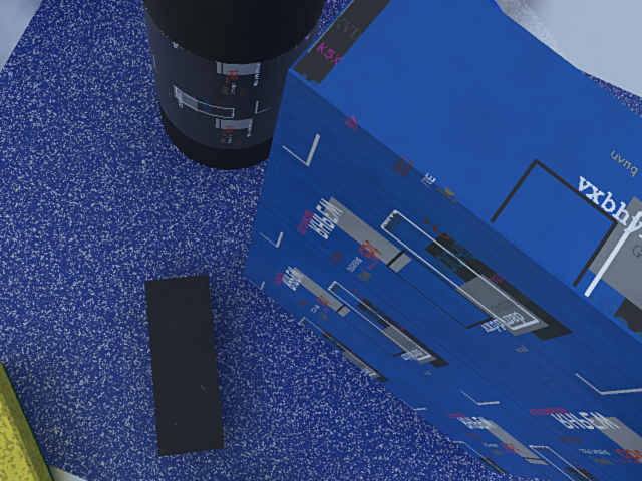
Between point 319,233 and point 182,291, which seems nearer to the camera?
point 319,233

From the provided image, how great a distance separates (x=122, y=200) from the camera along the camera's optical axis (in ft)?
1.631

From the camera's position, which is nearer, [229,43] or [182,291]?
[229,43]

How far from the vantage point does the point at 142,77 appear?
0.518m

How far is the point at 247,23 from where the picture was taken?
12.82 inches

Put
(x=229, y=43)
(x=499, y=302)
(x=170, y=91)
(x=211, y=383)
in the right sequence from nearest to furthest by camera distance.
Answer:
1. (x=499, y=302)
2. (x=229, y=43)
3. (x=170, y=91)
4. (x=211, y=383)

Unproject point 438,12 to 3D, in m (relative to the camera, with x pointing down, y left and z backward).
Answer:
(-0.064, -0.033, -0.220)

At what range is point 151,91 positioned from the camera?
516 millimetres

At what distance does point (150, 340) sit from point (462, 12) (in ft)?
0.971

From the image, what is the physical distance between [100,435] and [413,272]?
0.268 m

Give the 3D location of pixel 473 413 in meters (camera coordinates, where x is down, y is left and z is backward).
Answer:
(0.086, -0.076, -0.393)

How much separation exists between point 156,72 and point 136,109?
9.4 cm

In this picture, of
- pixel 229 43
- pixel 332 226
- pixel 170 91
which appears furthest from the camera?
pixel 170 91

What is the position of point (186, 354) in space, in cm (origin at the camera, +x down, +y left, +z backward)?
(6.6, 7.8, -45.4)

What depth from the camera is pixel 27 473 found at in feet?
1.365

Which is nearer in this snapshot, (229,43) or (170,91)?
(229,43)

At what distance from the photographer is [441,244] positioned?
0.786 feet

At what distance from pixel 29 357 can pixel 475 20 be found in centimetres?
35.4

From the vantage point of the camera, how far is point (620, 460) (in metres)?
0.300

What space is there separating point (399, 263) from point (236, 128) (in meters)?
0.191

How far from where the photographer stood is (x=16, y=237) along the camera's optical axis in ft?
1.584

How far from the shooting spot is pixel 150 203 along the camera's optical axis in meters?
0.499

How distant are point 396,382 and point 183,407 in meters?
0.123
